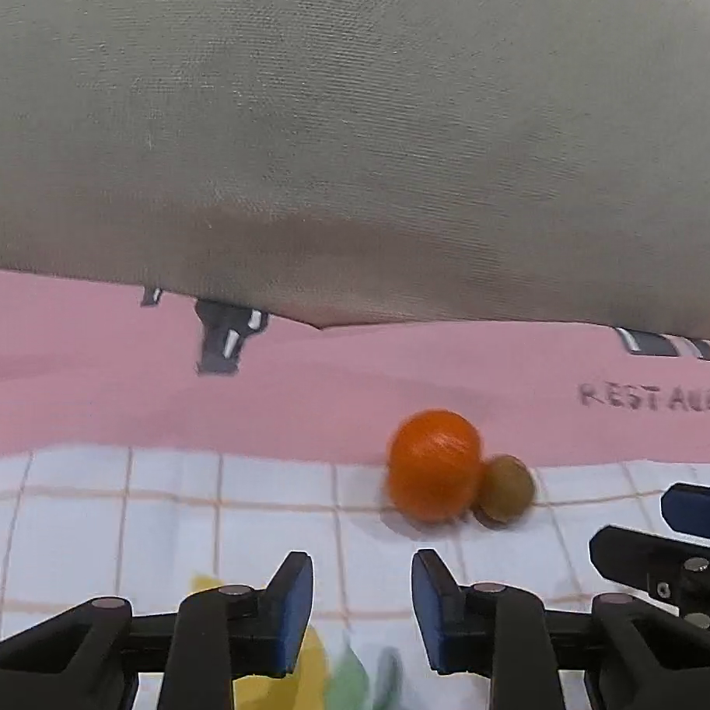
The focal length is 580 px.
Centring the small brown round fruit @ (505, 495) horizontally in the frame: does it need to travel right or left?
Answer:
left
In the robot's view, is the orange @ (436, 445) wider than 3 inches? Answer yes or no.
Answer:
No
